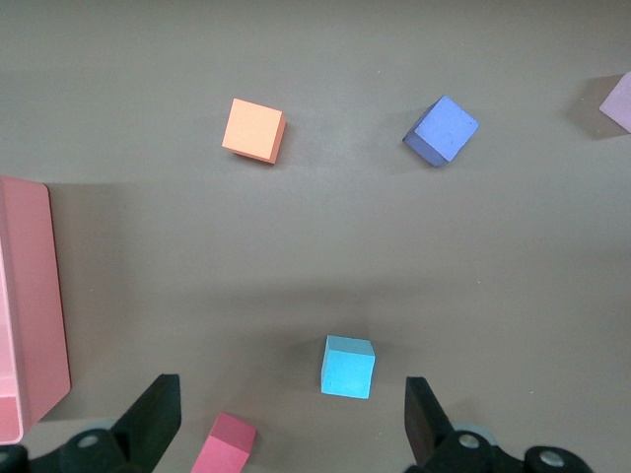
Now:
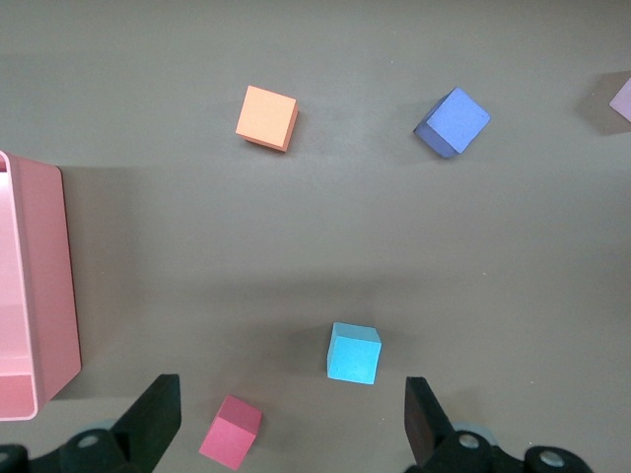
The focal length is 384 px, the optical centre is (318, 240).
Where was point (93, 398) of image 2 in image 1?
[83, 418]
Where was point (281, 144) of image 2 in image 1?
[268, 156]
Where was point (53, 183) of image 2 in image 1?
[40, 201]
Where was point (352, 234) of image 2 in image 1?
[343, 245]
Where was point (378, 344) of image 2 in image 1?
[371, 357]
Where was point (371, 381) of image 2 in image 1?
[365, 396]
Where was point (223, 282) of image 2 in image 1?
[213, 296]
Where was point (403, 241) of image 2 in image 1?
[395, 252]
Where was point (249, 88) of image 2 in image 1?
[235, 101]
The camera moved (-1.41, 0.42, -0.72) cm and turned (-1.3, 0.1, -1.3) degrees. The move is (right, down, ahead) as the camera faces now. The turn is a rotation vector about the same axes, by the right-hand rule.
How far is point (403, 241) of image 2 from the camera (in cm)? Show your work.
Match in image 1: (395, 252)
Lens distortion: small
With the camera's turn undone = (395, 252) rotated by (1.3, -0.1, 1.3) degrees = (394, 245)
Disparity in x = 394 - 403 = -9 px, too small to triangulate
Depth by eye: about 54.0 cm
